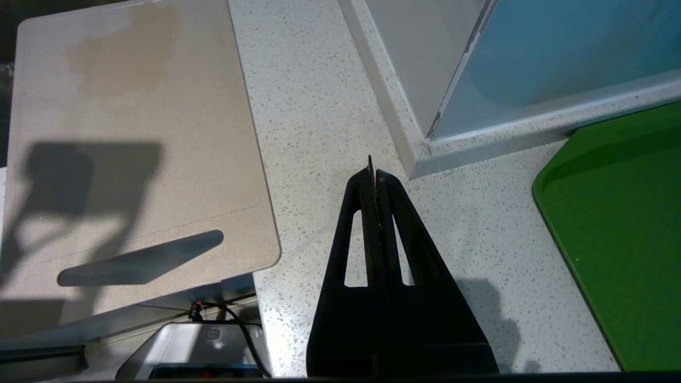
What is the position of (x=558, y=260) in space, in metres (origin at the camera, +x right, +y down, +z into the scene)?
(0.196, 0.062, 0.307)

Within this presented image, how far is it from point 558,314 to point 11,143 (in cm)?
53.6

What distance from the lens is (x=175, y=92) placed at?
1.137 ft

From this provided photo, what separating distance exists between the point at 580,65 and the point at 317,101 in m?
0.23

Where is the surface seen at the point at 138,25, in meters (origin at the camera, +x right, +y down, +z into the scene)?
(-0.227, -0.185, 0.372)

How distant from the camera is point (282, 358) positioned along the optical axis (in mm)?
275

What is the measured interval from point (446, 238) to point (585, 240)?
0.13 meters

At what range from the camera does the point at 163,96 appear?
345mm

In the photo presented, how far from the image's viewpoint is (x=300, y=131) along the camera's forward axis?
1.134 ft

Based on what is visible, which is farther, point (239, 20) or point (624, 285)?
point (239, 20)

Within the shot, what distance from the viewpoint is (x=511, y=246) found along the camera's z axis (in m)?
0.31

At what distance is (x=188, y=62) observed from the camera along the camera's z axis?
0.36 m

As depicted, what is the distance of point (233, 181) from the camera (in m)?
0.32

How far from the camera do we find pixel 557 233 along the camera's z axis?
1.011 ft

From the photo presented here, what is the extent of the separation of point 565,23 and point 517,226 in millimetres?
173

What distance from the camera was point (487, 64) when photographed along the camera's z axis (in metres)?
0.24

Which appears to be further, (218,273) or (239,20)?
(239,20)

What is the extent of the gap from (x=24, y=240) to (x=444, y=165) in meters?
0.39

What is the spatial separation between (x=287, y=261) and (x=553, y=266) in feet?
0.78

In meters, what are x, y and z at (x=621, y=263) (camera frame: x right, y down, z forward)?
(0.250, 0.064, 0.303)
